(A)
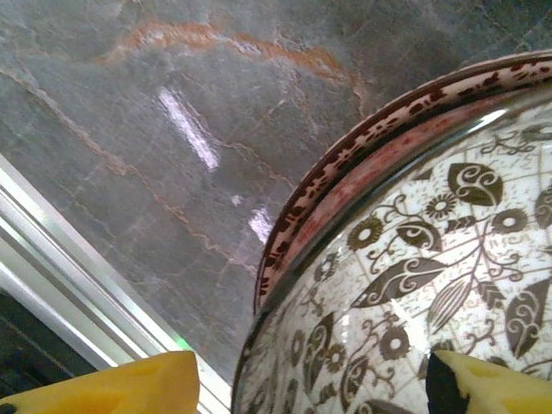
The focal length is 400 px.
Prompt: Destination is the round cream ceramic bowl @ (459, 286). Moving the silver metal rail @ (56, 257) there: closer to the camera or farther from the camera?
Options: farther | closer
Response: closer

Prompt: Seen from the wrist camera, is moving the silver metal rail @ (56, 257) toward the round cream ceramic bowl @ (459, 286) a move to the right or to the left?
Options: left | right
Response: right

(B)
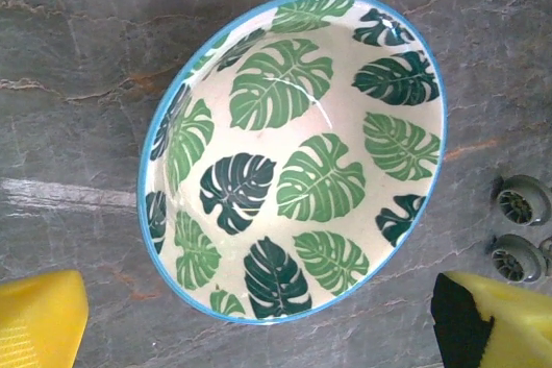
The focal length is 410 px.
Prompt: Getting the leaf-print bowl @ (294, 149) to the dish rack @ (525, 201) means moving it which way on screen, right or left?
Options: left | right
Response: right

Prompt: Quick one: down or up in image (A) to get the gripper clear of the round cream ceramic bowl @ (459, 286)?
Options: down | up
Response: down

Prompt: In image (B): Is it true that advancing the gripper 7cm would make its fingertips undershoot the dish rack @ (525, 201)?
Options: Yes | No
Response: Yes

